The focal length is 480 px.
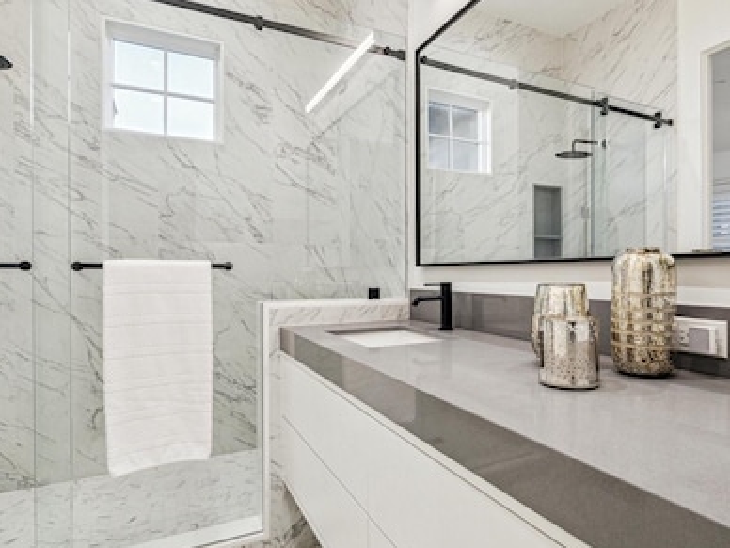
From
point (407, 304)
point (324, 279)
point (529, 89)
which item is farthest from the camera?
point (324, 279)

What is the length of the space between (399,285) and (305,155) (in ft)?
2.71

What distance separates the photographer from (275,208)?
93.7 inches

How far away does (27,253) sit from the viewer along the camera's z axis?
6.59ft

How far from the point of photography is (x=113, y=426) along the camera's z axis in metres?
1.67

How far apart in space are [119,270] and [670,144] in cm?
168

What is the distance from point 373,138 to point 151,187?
1.01m

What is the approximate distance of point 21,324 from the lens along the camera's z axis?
209 cm

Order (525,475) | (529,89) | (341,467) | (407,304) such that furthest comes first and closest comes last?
(407,304) → (529,89) → (341,467) → (525,475)

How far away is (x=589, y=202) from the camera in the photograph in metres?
1.16

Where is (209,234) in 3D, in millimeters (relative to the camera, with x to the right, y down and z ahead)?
(-696, -182, 2294)

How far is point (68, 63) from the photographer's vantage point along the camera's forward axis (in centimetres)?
199

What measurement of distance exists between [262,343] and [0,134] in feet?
4.72

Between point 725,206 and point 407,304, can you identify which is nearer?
point 725,206

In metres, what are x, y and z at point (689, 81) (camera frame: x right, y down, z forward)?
(0.65, -0.38, 0.90)

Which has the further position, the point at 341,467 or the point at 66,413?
the point at 66,413

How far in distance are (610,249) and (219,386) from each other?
1.54 meters

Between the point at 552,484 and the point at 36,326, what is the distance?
203 cm

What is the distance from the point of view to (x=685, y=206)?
2.98 feet

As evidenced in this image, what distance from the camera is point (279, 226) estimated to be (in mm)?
2355

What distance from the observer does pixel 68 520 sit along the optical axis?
1732mm

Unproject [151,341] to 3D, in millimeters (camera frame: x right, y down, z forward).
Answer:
(-723, 235, 1741)

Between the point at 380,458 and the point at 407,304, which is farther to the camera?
the point at 407,304
